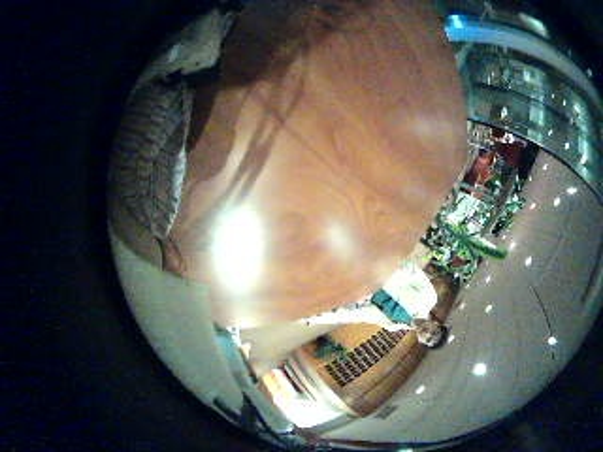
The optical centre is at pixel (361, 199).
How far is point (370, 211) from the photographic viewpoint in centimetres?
20.0

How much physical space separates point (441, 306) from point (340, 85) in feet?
25.81

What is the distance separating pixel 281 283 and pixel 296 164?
0.16 meters

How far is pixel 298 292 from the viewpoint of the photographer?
0.19 m

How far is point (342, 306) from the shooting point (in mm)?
330

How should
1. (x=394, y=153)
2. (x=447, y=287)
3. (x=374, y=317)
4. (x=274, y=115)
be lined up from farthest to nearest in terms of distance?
(x=447, y=287) → (x=374, y=317) → (x=394, y=153) → (x=274, y=115)

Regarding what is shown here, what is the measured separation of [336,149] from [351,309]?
91.0cm

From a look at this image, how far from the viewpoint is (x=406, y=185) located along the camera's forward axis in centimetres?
22.9

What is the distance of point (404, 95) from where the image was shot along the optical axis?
13.8cm

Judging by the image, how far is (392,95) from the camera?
129 mm

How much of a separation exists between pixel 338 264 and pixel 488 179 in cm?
493.0

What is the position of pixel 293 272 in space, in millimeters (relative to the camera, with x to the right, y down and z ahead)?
(-89, 95, 159)

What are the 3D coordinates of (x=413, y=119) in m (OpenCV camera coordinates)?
(0.069, -0.106, 0.167)

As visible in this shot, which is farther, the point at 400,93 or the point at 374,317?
the point at 374,317

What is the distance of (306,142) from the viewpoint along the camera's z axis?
0.339 feet

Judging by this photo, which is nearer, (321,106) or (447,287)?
(321,106)

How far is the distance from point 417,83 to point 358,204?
174mm

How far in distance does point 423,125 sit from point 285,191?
0.656 feet

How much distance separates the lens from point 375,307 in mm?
817

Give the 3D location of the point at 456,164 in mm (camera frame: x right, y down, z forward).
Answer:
(287, -103, 369)

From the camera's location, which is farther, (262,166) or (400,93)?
(400,93)

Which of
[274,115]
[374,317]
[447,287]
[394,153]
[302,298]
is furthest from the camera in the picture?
[447,287]

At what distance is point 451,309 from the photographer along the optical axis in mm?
4512
